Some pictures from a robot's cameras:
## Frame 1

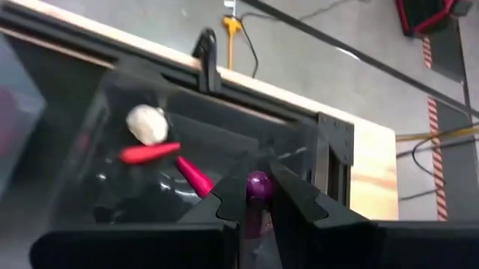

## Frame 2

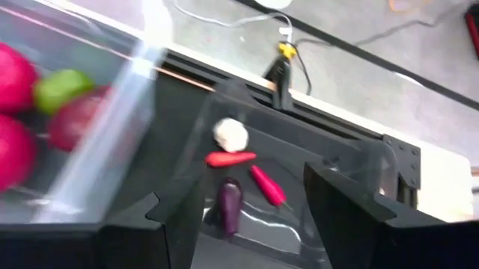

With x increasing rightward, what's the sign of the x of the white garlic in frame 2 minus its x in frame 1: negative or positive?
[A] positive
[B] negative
A

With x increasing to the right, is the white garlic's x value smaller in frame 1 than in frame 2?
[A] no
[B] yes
B

